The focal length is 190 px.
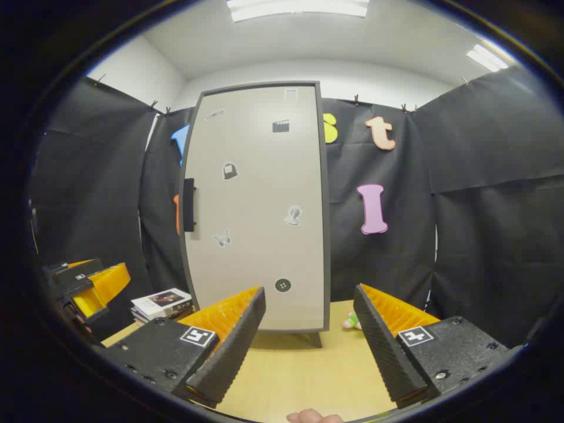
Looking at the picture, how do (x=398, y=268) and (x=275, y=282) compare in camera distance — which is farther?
(x=398, y=268)

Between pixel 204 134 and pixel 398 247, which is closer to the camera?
pixel 204 134

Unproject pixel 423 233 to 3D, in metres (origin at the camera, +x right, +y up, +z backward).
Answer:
(0.859, -0.151, -0.903)

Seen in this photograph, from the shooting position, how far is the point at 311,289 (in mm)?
406

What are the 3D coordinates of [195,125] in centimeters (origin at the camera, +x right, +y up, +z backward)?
(-25.8, 28.0, -45.3)

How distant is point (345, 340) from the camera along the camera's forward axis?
1.458 ft

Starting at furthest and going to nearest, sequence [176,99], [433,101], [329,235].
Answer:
[176,99] > [433,101] > [329,235]

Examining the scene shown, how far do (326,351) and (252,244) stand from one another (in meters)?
0.431

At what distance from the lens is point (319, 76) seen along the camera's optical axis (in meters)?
1.139

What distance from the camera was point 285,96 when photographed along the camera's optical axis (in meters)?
0.440

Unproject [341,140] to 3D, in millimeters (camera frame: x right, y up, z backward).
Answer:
(349, 501, -1036)

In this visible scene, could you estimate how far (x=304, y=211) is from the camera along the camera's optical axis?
16.58 inches

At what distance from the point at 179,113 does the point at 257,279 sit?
4.220 ft

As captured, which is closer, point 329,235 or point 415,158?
point 329,235

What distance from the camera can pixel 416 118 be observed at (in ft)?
2.890

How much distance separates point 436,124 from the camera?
0.718 m

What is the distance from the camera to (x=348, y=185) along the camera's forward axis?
3.299 ft

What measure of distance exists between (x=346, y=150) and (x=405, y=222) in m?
0.609

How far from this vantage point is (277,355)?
0.402 m

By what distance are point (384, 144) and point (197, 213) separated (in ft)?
3.696

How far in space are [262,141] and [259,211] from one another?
19.6 cm

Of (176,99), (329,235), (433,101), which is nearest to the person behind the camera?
(329,235)

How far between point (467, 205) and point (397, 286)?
0.693 meters
